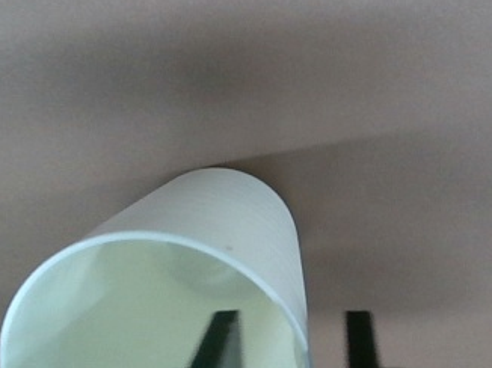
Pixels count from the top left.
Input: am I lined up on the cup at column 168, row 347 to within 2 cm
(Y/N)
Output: N.
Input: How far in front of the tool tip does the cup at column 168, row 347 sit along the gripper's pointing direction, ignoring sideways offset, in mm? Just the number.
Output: 27
